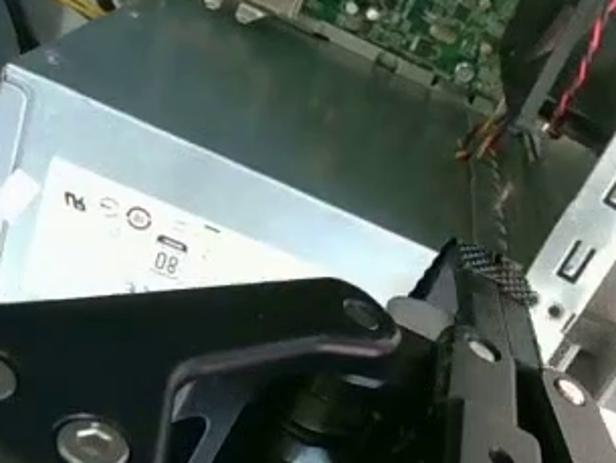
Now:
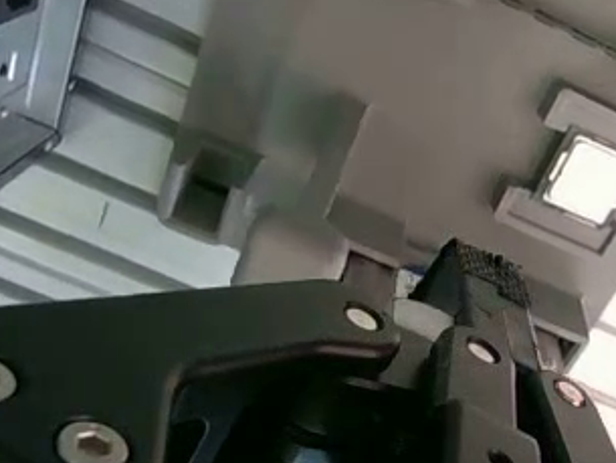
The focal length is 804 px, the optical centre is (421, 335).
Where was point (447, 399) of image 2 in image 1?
on the gripper
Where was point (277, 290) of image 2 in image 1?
on the gripper
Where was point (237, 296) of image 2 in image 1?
on the gripper
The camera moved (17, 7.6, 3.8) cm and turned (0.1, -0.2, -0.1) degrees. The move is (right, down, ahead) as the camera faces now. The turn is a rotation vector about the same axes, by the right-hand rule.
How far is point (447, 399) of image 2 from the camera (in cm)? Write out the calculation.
In image 1: it moves with the camera, so can't triangulate
Depth by eye ≈ 10.7 cm
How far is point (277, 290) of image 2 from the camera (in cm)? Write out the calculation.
In image 1: it moves with the camera, so can't triangulate
Depth by eye ≈ 11.3 cm
